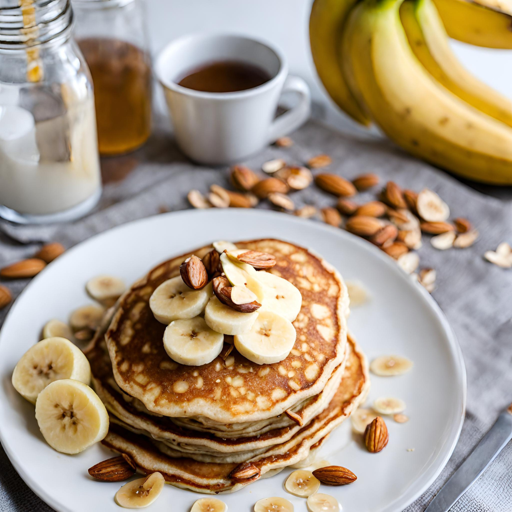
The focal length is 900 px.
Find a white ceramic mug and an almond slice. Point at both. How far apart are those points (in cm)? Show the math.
White ceramic mug: pixel (228, 111), depth ≈ 55.7 cm
Almond slice: pixel (431, 206), depth ≈ 55.7 cm
Gap across the image ≈ 13.9 cm
Depth gap = 55.7 - 55.7 = 0.0 cm
Distance = √(gap across the image² + depth gap²) = √(13.9² + 0.0²) = 13.9 cm
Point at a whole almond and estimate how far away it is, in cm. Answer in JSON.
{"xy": [114, 469], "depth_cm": 38.9}
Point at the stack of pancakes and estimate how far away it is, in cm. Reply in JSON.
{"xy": [229, 389], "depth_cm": 39.3}
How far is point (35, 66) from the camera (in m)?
0.49
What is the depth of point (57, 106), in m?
0.50
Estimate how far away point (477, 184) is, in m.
0.59
